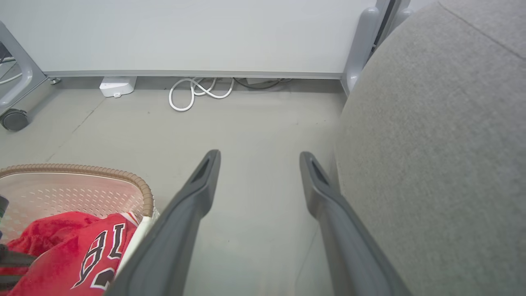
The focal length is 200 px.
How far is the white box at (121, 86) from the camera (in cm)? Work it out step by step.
Real size ≈ 10.3 cm
Endpoints: (99, 87), (134, 86)
Size in the image = sqrt((134 - 99)^2 + (87 - 86)^2) = 35 px
Depth = focal length * real size / size in the image = 200 * 10.3 / 35 = 58.9 cm
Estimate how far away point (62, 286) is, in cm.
19.3
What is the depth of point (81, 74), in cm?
60.1
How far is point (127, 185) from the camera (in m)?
0.273
